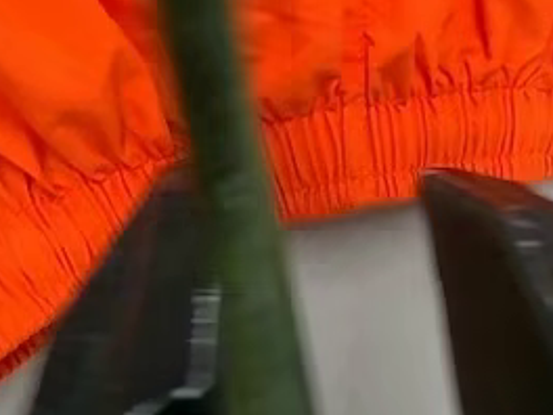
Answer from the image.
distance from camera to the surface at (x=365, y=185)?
The surface at (x=365, y=185) sits about 14.7 centimeters away.
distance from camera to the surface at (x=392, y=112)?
The surface at (x=392, y=112) sits about 14.6 centimeters away.
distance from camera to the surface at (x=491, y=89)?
The surface at (x=491, y=89) sits about 15.1 centimeters away.
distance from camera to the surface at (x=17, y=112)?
The surface at (x=17, y=112) sits about 13.3 centimeters away.
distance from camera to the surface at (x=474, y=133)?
The surface at (x=474, y=133) sits about 15.1 centimeters away.
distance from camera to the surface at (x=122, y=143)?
The surface at (x=122, y=143) sits about 13.5 centimeters away.
